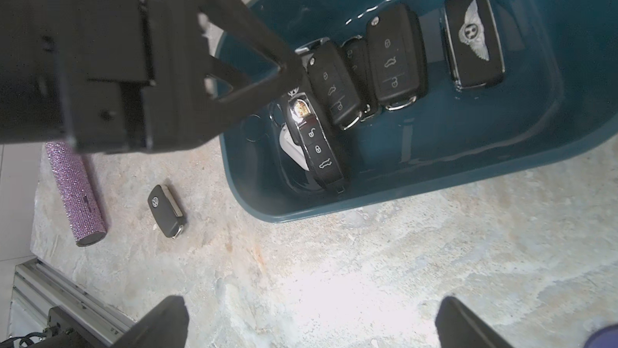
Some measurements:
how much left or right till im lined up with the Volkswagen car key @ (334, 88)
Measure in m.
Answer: Right 0.017m.
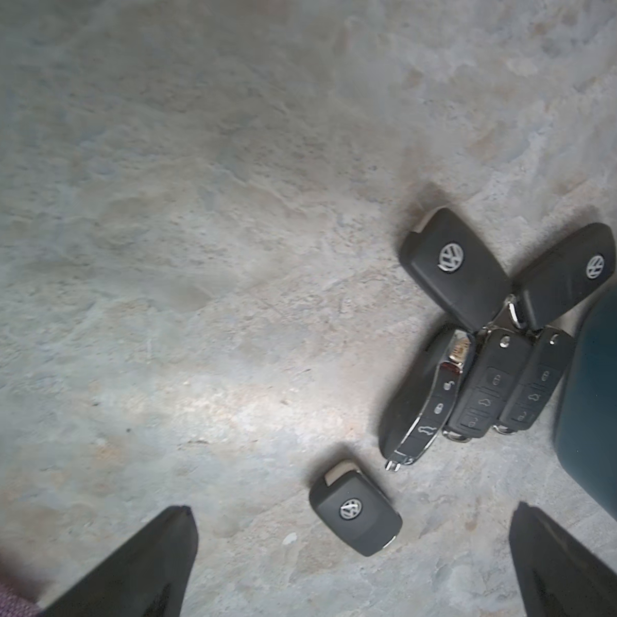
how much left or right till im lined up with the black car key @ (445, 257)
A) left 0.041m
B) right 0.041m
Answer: B)
